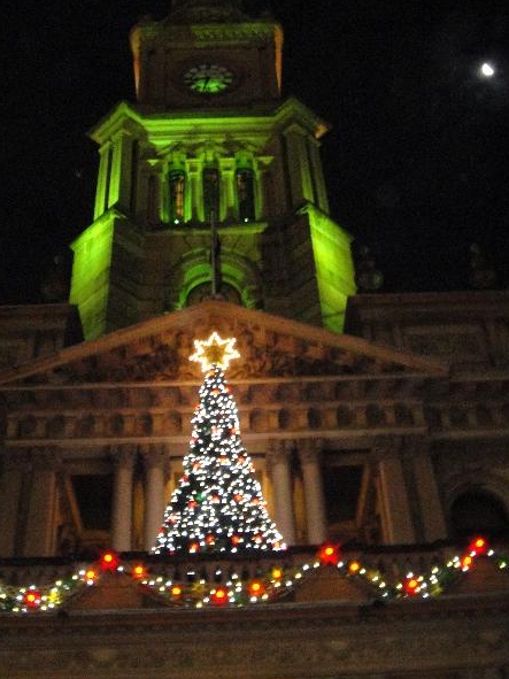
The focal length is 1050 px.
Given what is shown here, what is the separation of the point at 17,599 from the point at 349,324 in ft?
57.1

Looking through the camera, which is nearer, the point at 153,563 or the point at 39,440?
the point at 153,563

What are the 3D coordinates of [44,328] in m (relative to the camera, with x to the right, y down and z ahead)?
(-6.64, -0.36, 32.86)

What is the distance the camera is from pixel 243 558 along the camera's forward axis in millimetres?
20689

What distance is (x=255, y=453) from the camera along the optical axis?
94.7 ft

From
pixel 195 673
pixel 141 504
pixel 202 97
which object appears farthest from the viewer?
pixel 202 97

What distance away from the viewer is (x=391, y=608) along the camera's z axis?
63.9 ft

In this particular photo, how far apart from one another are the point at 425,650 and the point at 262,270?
21.6 m

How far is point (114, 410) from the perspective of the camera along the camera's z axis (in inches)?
1149

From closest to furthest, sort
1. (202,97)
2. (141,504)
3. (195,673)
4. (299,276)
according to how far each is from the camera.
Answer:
(195,673)
(141,504)
(299,276)
(202,97)

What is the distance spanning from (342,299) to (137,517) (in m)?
13.9

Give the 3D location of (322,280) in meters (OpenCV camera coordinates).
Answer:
(2.46, -2.13, 38.04)

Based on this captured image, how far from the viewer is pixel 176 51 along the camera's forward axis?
47939 millimetres

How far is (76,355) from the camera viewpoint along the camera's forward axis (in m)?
29.4

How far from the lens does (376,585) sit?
67.3 ft

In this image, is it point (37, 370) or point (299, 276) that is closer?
point (37, 370)

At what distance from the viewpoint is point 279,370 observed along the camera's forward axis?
29.8m

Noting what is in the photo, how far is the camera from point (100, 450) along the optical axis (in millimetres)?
28870

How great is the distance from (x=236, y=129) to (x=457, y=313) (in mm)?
15273

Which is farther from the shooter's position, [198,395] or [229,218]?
[229,218]

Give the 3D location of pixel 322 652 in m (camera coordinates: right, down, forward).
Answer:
(1.23, 5.69, 19.27)

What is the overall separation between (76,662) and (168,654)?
65.6 inches

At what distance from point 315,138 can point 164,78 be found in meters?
7.50
